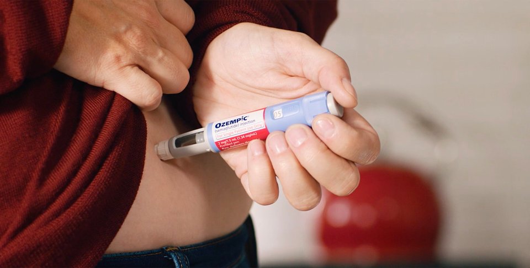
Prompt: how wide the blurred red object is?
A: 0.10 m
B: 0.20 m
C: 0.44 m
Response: B

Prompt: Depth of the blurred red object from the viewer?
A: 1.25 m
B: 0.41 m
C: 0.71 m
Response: A

